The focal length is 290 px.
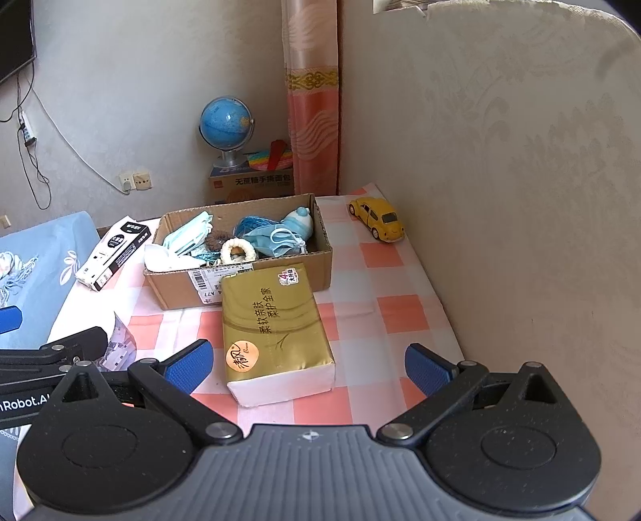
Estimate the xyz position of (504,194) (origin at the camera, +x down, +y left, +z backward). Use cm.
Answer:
(-7.2, -17.6, -22.3)

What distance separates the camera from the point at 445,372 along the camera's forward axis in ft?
0.309

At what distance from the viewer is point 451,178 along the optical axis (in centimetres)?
31.3

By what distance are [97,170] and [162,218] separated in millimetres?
1198

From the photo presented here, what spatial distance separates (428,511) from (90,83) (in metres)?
1.554

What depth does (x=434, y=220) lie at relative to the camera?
0.372m

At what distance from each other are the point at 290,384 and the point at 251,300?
0.092m

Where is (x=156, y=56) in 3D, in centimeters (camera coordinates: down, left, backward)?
(-89.1, 63.5, -85.7)

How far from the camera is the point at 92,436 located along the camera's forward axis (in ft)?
0.143

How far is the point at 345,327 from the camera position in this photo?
341mm

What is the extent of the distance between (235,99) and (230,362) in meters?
1.035

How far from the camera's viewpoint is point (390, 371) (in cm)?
29.6

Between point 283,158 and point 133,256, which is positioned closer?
point 133,256

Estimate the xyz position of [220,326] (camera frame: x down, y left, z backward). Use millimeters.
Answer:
(64, 109, -345)

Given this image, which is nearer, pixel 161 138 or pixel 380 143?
pixel 380 143

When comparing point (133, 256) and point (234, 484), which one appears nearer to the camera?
point (234, 484)

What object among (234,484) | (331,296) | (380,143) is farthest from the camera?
(380,143)

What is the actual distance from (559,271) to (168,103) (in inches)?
53.96

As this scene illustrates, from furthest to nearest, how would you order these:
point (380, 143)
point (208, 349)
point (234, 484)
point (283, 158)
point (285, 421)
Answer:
1. point (283, 158)
2. point (380, 143)
3. point (285, 421)
4. point (208, 349)
5. point (234, 484)

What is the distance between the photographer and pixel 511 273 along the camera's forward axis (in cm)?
22.8

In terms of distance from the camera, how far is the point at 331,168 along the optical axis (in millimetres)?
924

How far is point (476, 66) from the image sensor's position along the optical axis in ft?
0.691

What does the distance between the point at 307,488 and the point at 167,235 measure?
43.6cm
